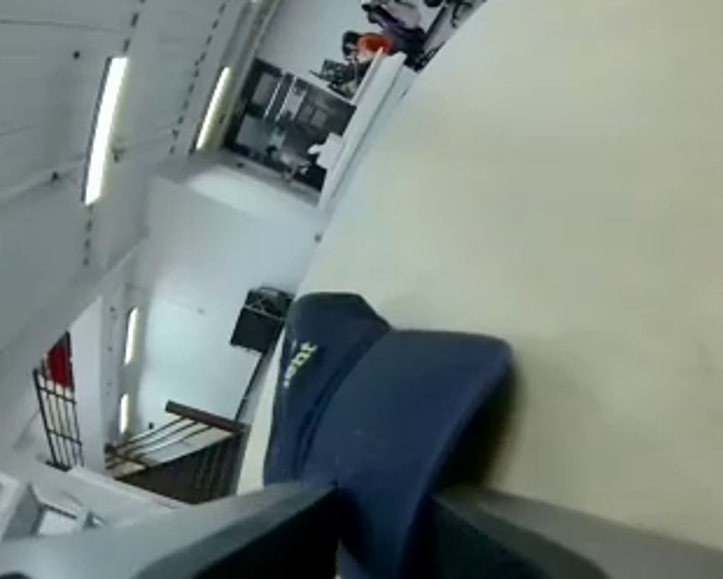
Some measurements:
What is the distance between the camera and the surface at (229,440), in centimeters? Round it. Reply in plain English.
From where the picture was taken, the surface at (229,440) is about 552 cm away.
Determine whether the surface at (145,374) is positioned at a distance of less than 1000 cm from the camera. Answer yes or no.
yes
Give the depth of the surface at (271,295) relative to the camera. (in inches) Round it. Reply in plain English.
From the lens, the surface at (271,295) is about 211 in away.
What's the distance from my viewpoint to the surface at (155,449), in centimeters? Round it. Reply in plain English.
In camera coordinates, the surface at (155,449) has a depth of 597 cm.
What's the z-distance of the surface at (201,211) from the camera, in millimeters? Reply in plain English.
The surface at (201,211) appears at a camera distance of 4659 mm.
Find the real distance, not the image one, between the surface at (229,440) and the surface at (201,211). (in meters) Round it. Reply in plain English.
The Euclidean distance from the surface at (229,440) to the surface at (201,211) measures 3.74 m.
